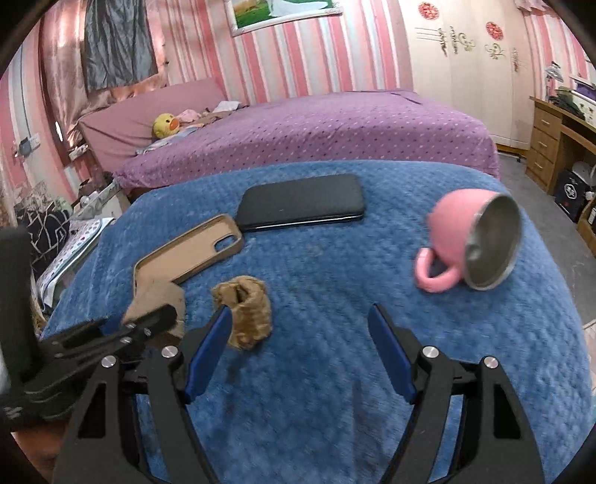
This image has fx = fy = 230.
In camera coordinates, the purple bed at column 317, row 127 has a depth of 78.9cm.
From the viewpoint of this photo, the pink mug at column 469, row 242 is 12.3cm away.
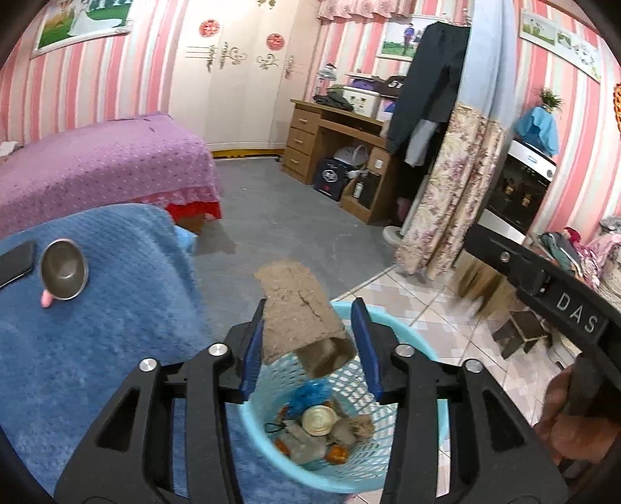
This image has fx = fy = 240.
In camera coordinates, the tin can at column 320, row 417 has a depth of 33.9cm.
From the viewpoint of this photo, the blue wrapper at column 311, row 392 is 37.2cm away.
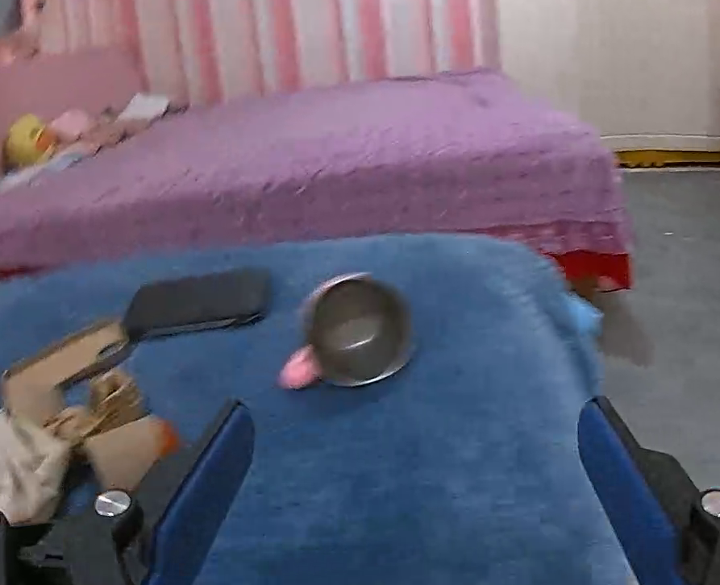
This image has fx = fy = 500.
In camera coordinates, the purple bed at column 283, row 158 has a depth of 111.5cm.
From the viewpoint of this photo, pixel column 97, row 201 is 113.8cm away.
